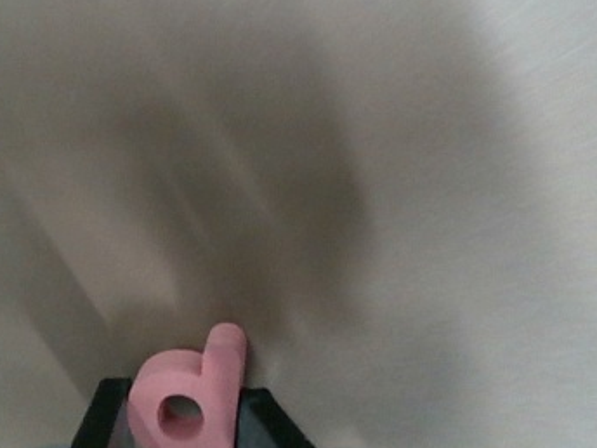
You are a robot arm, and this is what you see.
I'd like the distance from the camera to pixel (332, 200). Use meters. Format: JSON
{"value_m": 0.142}

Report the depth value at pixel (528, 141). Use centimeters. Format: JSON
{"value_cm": 13.7}

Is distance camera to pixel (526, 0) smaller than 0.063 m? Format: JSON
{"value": false}

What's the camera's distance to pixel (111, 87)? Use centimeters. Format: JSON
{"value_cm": 13.4}

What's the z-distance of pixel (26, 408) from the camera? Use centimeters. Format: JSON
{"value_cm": 16.5}

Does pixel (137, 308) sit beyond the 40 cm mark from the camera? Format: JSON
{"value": false}

